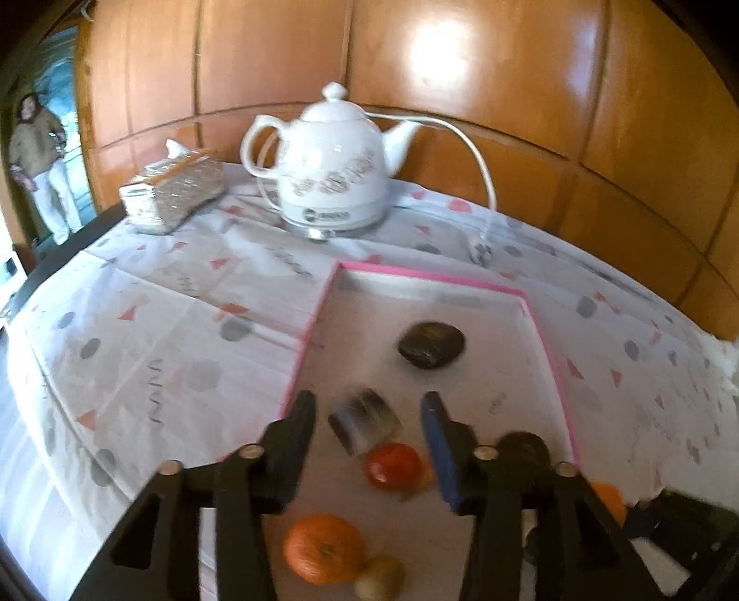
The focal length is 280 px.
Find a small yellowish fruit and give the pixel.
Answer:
[381, 576]

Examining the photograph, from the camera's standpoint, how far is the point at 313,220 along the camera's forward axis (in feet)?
1.052

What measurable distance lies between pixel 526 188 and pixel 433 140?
16.3 cm

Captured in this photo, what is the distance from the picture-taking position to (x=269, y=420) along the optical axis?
17.1 cm

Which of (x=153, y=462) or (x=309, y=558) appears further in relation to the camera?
(x=153, y=462)

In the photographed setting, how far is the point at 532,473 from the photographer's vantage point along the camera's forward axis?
0.063 m

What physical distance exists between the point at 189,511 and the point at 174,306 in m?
0.240

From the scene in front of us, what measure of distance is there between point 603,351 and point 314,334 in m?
0.316

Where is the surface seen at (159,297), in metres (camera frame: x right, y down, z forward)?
(-0.222, -0.027, 0.244)

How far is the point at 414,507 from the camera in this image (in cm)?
13.5

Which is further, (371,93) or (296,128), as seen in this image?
(371,93)

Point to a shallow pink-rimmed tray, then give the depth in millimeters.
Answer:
[430, 275], 248 millimeters

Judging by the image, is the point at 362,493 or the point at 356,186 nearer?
the point at 362,493

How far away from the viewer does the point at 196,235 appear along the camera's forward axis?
0.338 metres

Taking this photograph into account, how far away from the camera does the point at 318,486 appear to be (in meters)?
0.140

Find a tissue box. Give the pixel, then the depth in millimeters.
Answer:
[171,190], 318 millimeters

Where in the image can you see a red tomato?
(393, 465)

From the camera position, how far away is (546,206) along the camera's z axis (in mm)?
361

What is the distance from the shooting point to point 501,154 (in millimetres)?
339

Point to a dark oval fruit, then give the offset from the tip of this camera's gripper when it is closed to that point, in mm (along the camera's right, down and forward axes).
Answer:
(432,345), offset (45, -19, 58)

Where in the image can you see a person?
(39, 162)

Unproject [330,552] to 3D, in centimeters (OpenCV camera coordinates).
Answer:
(-1.5, 9.8, 9.0)

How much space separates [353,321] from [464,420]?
0.117m
